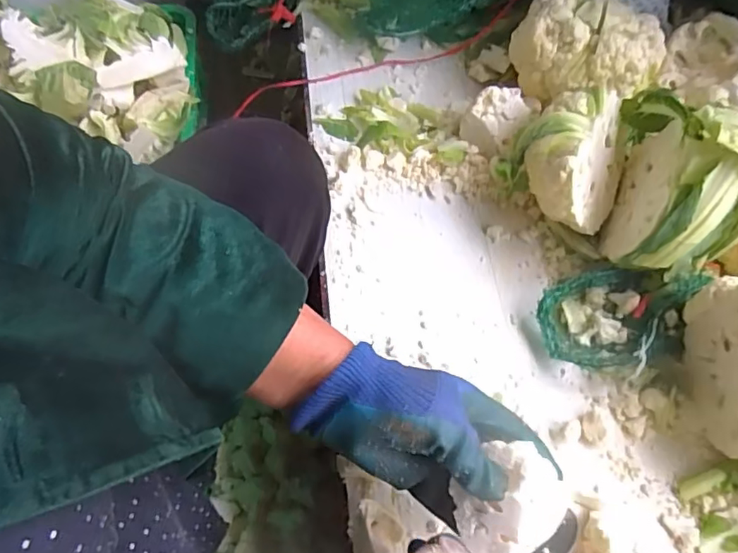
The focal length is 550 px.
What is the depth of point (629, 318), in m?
0.486
